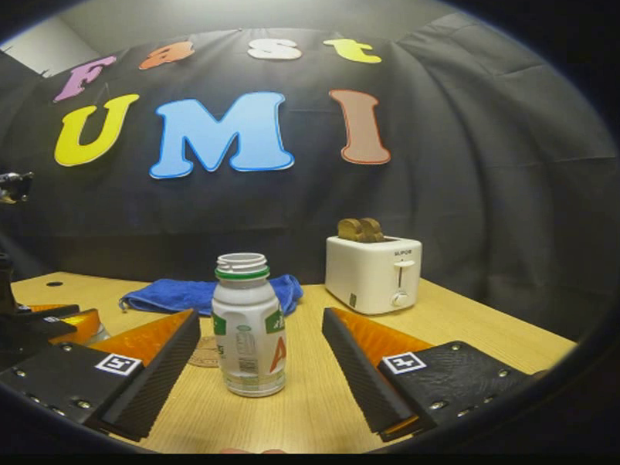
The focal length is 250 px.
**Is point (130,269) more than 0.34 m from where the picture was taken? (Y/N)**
Y

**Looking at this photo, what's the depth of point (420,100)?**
The distance between the lens and point (420,100) is 0.720 m.

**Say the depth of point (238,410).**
From the lens, point (238,410) is about 0.186 m away.

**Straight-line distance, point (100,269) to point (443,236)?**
The direct distance between point (100,269) and point (443,236) works out to 1.103 m.

